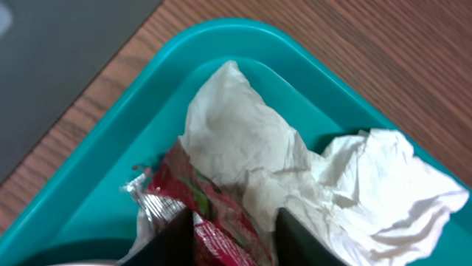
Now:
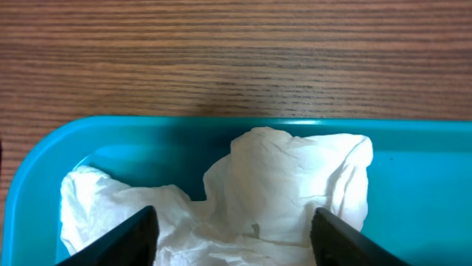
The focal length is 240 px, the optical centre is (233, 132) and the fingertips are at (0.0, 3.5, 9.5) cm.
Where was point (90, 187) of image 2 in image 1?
[237, 83]
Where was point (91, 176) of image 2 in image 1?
[239, 75]
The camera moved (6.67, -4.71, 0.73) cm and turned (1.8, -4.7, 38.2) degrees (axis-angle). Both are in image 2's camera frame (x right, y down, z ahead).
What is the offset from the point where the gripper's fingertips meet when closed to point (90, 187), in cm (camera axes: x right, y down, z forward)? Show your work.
Match in image 1: (237, 83)
Lens distortion: small
Without the rotation = (237, 83) rotated by (-1.8, 4.7, -38.2) degrees = (227, 92)
Parallax in x = 227 − 90 = 137 px
Pixels from centre = 227 − 233 = -6 px
Depth = (focal length × move right − pixels from centre × move ahead) / parallax = (240 × 6.67 − (-6) × 0.73) / 137 = (1600.8 − (-4.38)) / 137 = 1605.18 / 137 = 11.7 cm
Right of the camera = (x − centre x) × depth / focal length = (90 − 233) × 11.7 / 240 = -7.0 cm
Down from the camera = (y − centre y) × depth / focal length = (187 − 132) × 11.7 / 240 = 2.7 cm
Offset = (right, down, depth) − fingertips = (-7.0, 2.7, 11.7) − (0.0, 3.5, 9.5) = (-7.0, -0.8, 2.2) cm
If I closed now, would that point be between the fingertips? no
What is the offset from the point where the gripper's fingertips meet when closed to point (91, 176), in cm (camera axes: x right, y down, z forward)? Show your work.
Match in image 1: (239, 75)
Lens distortion: small
Without the rotation = (239, 75) rotated by (-1.8, 4.7, -38.2) degrees = (223, 85)
Parallax in x = 223 − 91 = 132 px
Pixels from centre = 223 − 233 = -10 px
Depth = (focal length × move right − pixels from centre × move ahead) / parallax = (240 × 6.67 − (-10) × 0.73) / 132 = (1600.8 − (-7.3)) / 132 = 1608.1 / 132 = 12.2 cm
Right of the camera = (x − centre x) × depth / focal length = (91 − 233) × 12.2 / 240 = -7.2 cm
Down from the camera = (y − centre y) × depth / focal length = (176 − 132) × 12.2 / 240 = 2.2 cm
Offset = (right, down, depth) − fingertips = (-7.2, 2.2, 12.2) − (0.0, 3.5, 9.5) = (-7.2, -1.3, 2.7) cm
If I closed now, would that point be between the fingertips? no
